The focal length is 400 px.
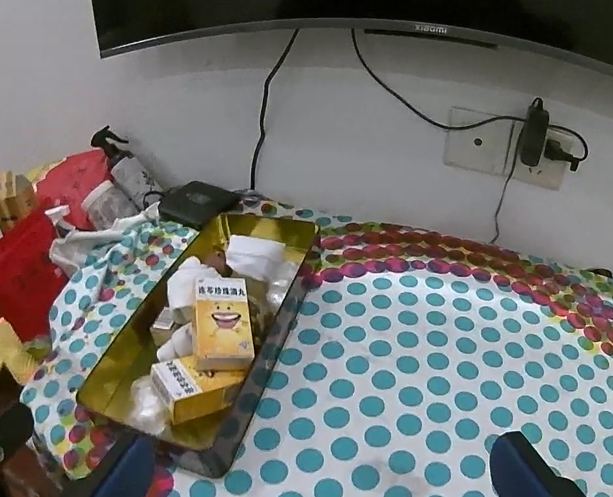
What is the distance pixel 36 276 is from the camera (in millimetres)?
530

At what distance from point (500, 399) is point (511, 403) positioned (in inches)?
0.51

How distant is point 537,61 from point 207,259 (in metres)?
0.483

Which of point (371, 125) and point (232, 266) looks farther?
point (371, 125)

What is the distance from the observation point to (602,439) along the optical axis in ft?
0.959

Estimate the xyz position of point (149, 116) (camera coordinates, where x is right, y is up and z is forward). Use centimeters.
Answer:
(-28.7, 25.4, 67.7)

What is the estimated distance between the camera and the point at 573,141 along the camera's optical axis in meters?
0.439

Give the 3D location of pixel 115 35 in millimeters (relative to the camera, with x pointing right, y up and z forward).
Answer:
(-282, 332, 491)

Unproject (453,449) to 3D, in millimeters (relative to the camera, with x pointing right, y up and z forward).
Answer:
(135, -179, 312)

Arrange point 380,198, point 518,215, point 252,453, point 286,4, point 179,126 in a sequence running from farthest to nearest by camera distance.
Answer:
point 179,126, point 380,198, point 518,215, point 286,4, point 252,453

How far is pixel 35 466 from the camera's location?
85.3 cm

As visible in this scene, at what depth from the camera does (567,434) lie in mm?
305

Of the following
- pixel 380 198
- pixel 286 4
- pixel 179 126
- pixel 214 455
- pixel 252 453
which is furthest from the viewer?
pixel 179 126

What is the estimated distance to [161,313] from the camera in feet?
1.402

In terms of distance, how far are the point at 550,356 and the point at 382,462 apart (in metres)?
0.243

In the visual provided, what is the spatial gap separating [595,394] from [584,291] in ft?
0.628

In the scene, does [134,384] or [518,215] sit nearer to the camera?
[134,384]

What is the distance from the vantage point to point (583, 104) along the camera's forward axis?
0.410m

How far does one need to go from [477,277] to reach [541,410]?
0.713 ft

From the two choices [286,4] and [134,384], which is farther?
[286,4]

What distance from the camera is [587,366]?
0.373 m

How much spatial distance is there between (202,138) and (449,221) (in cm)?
43.3

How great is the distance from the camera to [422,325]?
444 mm
